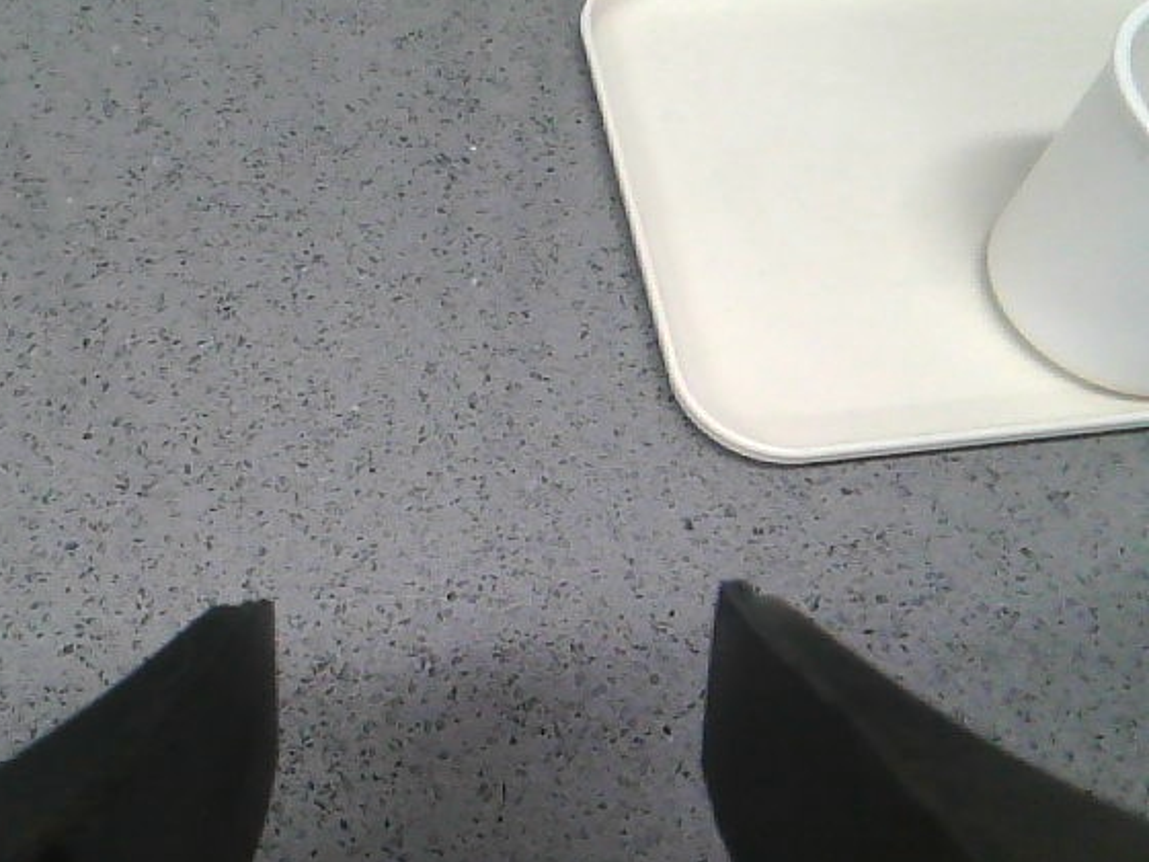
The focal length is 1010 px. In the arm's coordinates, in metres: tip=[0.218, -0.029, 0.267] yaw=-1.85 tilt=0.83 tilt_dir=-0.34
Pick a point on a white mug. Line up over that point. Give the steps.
White mug: pixel (1070, 241)
Spot straight below the gripper: (428, 848)
Error right in the image ≈ 0.175 m
Error up in the image ≈ 0.165 m
Image right, in the arm's axes = (cos(yaw), sin(yaw)) = (cos(-1.85), sin(-1.85)) = (-0.276, -0.961)
Image up, in the arm's axes = (-sin(yaw), cos(yaw)) = (0.961, -0.276)
Move = error right × image right + error up × image up = 0.175 × (-0.276, -0.961) + 0.165 × (0.961, -0.276) = (0.110, -0.214) m
Goal = tip + move = (0.218, -0.029) + (0.110, -0.214) = (0.328, -0.243) m
Distance to move = √(0.110² + (-0.214)²) = 0.241 m
Lined up to begin with (within 0.02 m)? 0.241 ≥ 0.02, so no
